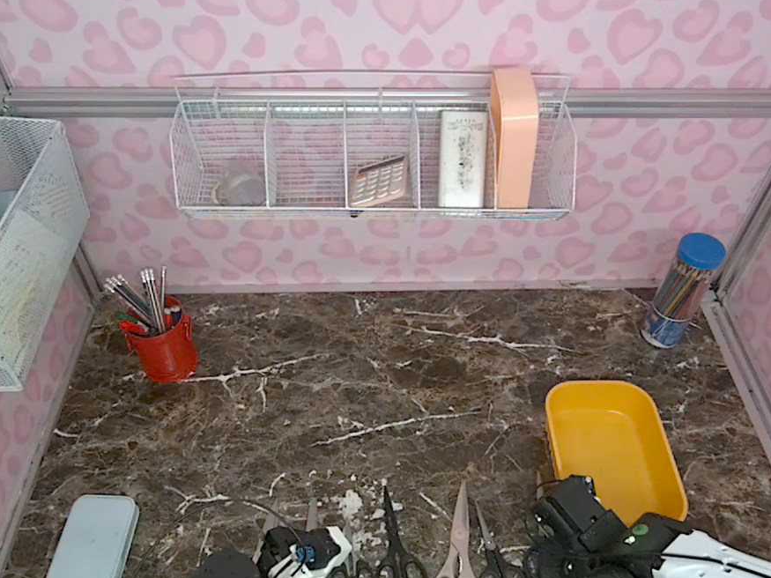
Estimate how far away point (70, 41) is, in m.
0.921
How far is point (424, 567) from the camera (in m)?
0.894
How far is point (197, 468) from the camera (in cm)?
100.3
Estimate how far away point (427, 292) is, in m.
1.237
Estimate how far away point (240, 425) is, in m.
1.048
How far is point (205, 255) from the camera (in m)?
1.225
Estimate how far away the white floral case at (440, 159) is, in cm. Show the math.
Physical span ≈ 13.7 cm
Edge pixels: (440, 208), (441, 110)
Span in pixels = √((441 − 440)² + (208 − 110)²) = 98 px
Focal length ≈ 660 px
Depth = focal length × physical span / span in pixels = 660 × 13.7 / 98 = 92.3 cm
